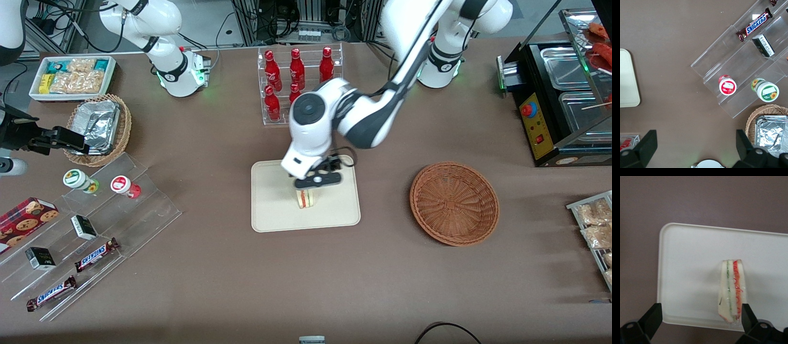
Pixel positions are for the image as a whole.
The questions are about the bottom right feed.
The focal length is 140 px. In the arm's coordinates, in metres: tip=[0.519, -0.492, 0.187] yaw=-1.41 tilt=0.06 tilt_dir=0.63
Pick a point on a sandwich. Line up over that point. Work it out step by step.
Sandwich: at (732, 290)
Spot straight below the gripper: (710, 274)
Offset right in the image: about 0.053 m
Offset up in the image: about -0.029 m
Image right, in the arm's axes = (cos(yaw), sin(yaw)) = (cos(-1.41), sin(-1.41)) = (0.160, -0.987)
Image up, in the arm's axes = (-sin(yaw), cos(yaw)) = (0.987, 0.160)
Move = offset right * image right + offset up * image up = 0.053 * (0.160, -0.987) + (-0.029) * (0.987, 0.160) = (-0.020, -0.057) m
New position = tip + move = (0.519, -0.492) + (-0.020, -0.057) = (0.499, -0.549) m
Length of the move = sqrt((-0.020)^2 + (-0.057)^2) = 0.060 m
Lined up before the move (within 0.02 m)? 0.060 >= 0.02, so no
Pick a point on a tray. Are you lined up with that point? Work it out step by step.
Tray: at (687, 267)
Spot straight below the gripper: (710, 274)
Offset right in the image: about -0.059 m
Offset up in the image: about 0.020 m
Image right, in the arm's axes = (cos(yaw), sin(yaw)) = (cos(-1.41), sin(-1.41)) = (0.160, -0.987)
Image up, in the arm's axes = (-sin(yaw), cos(yaw)) = (0.987, 0.160)
Move = offset right * image right + offset up * image up = -0.059 * (0.160, -0.987) + 0.020 * (0.987, 0.160) = (0.010, 0.061) m
New position = tip + move = (0.519, -0.492) + (0.010, 0.061) = (0.529, -0.431) m
Length of the move = sqrt(0.010^2 + 0.061^2) = 0.062 m
Lined up (within 0.02 m)? 0.062 >= 0.02, so no
